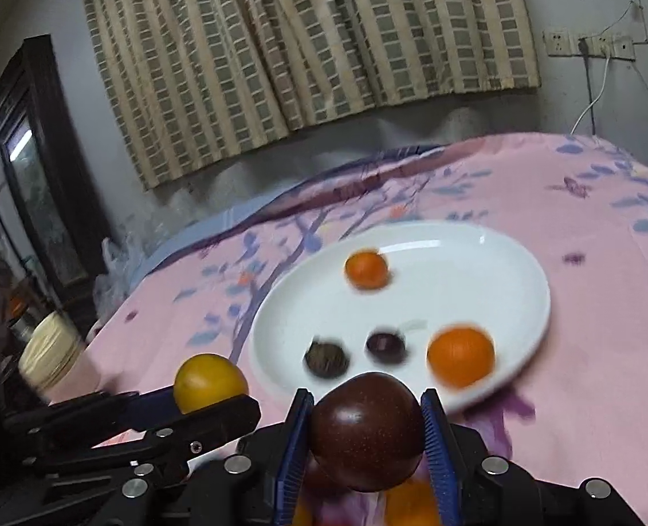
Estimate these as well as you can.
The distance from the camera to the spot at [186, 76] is 108.1cm.
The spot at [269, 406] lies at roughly 26.5cm from the camera.
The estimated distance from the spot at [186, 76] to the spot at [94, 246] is 85.1cm.
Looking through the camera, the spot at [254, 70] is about 89.3cm away.
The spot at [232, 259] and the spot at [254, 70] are 64.9cm apart.
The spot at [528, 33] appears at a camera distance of 67.8cm.
